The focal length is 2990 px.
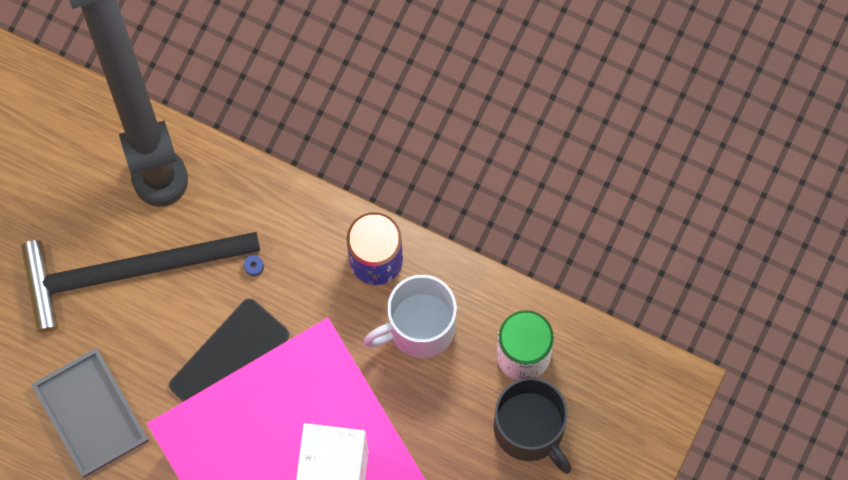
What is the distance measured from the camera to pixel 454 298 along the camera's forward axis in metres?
3.570

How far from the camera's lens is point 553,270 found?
4.546m

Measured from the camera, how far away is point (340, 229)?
145.60 inches

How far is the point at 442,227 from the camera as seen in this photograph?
14.966ft

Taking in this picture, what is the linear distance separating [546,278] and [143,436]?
1.068 metres

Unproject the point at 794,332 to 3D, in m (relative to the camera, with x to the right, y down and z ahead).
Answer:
(0.561, 0.140, 4.523)

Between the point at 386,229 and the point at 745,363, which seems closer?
the point at 386,229

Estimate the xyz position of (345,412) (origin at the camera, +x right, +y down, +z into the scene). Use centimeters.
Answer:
(-9.0, 19.7, 341.6)

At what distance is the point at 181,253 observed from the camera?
12.031 feet

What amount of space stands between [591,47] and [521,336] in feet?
3.816

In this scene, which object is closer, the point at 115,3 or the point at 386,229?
the point at 115,3

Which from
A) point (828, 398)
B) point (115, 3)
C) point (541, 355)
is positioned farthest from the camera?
point (828, 398)

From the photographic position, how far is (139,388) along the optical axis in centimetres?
365.7

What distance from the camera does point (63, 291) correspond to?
3.670 metres

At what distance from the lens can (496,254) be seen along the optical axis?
4.552 meters

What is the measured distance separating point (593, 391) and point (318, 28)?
45.88 inches

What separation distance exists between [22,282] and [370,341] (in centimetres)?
44.7
